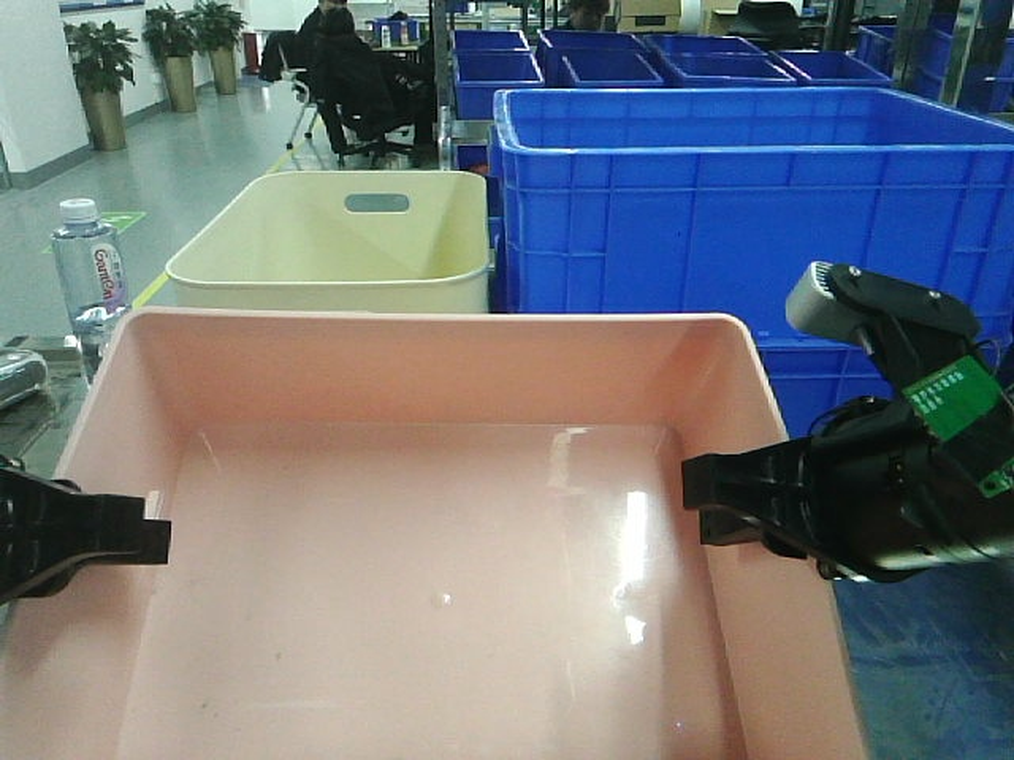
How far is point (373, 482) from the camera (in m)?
0.453
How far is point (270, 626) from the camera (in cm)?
40.3
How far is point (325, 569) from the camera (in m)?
0.420
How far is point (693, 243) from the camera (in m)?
0.600
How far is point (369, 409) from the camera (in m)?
0.463
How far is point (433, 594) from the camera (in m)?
0.415
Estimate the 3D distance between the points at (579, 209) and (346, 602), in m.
0.333
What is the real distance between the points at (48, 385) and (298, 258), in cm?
32.5
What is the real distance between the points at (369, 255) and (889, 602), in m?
0.650
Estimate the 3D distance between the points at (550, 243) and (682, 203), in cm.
10.3
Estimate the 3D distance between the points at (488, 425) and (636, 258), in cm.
20.8
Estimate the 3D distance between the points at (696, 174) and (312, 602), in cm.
39.9
